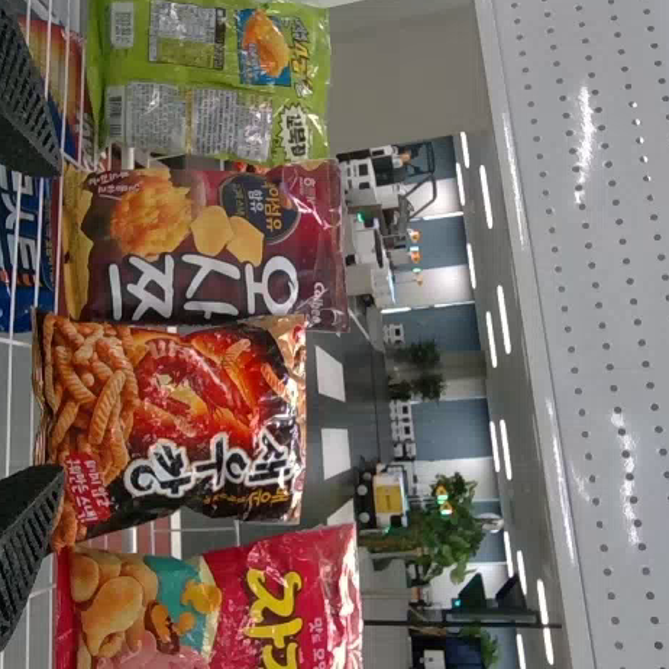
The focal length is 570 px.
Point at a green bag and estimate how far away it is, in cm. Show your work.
Pixel: (199, 74)
Edges: (89, 60), (328, 85)
Size in pixels = sqrt((328 - 89)^2 + (85 - 60)^2) = 240 px
True size ≈ 21.7 cm
Distance from the camera = focal length * true size / size in pixels = 570 * 21.7 / 240 = 51.5 cm
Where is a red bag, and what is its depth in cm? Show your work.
Pixel: (272, 603)
Edges: (57, 596), (359, 596)
Size in pixels = 359 - 57 = 302 px
True size ≈ 22.4 cm
Distance from the camera = focal length * true size / size in pixels = 570 * 22.4 / 302 = 42.3 cm
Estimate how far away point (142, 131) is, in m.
0.494
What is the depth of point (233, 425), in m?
0.419
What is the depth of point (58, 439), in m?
0.379
